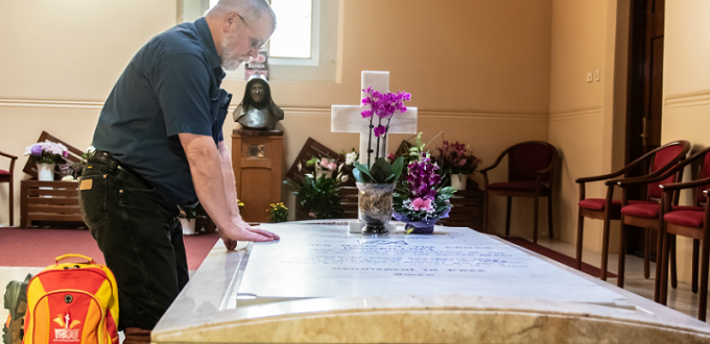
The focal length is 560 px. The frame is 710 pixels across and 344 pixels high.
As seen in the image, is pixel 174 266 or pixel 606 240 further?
pixel 606 240

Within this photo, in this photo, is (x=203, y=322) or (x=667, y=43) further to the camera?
(x=667, y=43)

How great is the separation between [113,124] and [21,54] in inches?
198

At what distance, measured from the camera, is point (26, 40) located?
18.6 feet

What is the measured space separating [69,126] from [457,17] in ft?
13.8

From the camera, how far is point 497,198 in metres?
6.06

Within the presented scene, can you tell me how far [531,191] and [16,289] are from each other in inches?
177

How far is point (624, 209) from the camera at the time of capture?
343 centimetres

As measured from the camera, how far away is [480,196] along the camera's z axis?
5.60 m

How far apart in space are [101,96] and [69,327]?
4.95m

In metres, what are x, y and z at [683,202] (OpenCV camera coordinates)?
(2.25, 0.21, 3.82)

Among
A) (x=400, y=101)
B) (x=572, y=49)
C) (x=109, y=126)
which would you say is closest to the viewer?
(x=109, y=126)

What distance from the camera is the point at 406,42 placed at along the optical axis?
590 cm

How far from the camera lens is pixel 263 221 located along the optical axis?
5.38 meters

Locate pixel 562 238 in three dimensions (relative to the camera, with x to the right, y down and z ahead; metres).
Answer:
(2.08, 0.67, 5.62)

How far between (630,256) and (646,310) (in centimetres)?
402

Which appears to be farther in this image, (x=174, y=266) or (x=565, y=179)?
(x=565, y=179)

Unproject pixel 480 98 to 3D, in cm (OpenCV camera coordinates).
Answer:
(135, -79, 600)

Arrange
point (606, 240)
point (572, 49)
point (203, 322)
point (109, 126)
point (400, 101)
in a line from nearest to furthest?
point (203, 322) → point (109, 126) → point (400, 101) → point (606, 240) → point (572, 49)

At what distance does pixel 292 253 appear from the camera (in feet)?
5.24

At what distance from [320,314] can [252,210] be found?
4.47 m

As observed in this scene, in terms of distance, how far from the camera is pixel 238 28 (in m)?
1.66

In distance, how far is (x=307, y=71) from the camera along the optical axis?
5.96 m
